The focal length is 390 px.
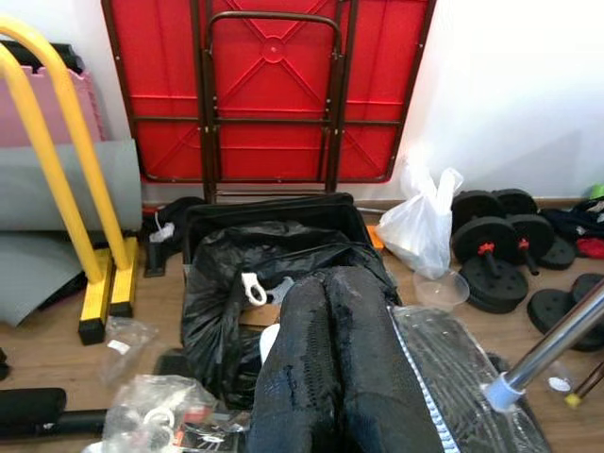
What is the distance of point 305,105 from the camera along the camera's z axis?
3.757 ft

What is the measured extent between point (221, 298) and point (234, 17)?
2.252 ft

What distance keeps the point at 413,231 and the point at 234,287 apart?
65.3 cm

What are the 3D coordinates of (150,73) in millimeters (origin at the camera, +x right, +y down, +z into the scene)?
(-424, -425, 1035)

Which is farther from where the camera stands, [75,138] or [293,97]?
[293,97]

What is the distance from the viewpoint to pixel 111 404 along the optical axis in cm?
83.0

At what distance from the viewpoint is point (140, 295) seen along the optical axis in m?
1.14

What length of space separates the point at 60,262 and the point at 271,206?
1.980 feet

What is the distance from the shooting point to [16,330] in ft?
3.36

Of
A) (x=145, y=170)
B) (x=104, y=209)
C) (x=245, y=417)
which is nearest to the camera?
(x=245, y=417)

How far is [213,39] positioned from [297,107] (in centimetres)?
29.2

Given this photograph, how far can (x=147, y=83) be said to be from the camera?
1.05 m

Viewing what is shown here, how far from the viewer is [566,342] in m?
0.34

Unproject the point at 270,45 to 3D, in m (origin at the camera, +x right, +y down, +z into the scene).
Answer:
(-0.100, -0.496, 1.032)

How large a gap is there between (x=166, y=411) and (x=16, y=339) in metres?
0.48

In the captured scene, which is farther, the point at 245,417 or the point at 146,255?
the point at 146,255

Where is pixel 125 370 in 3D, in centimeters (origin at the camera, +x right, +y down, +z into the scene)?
(-44.5, 34.3, 94.2)

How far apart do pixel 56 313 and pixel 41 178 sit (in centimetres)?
38.7

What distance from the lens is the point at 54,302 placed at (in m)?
1.10

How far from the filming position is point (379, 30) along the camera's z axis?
3.449 feet

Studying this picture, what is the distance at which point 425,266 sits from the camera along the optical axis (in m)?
1.26

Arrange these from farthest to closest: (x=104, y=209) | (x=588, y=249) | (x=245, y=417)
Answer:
(x=588, y=249) > (x=104, y=209) > (x=245, y=417)

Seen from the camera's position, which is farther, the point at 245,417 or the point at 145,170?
the point at 145,170
